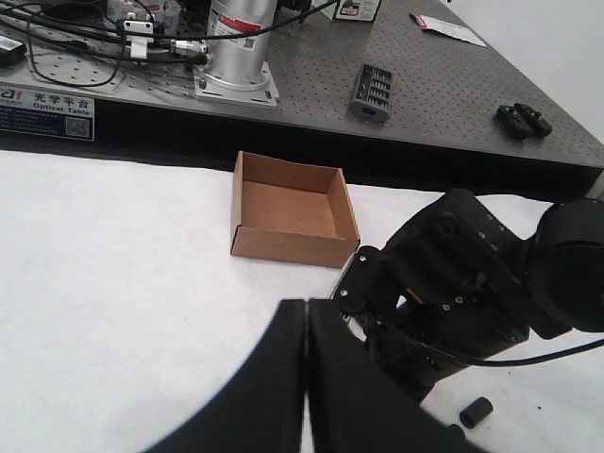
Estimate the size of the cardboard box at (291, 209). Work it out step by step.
Physical size: about 15.8 cm
Edges: (232, 203), (354, 217)
Apparent size = sqrt((354 - 232)^2 + (217 - 203)^2) = 123 px
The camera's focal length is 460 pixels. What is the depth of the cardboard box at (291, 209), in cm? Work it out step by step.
Distance from the camera = focal length * physical size / apparent size = 460 * 15.8 / 123 = 59.1 cm
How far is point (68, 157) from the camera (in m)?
0.611
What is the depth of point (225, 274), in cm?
53.7
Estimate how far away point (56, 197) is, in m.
0.556
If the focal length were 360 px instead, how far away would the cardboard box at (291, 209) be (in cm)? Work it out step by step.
Distance from the camera = focal length * physical size / apparent size = 360 * 15.8 / 123 = 46.2 cm
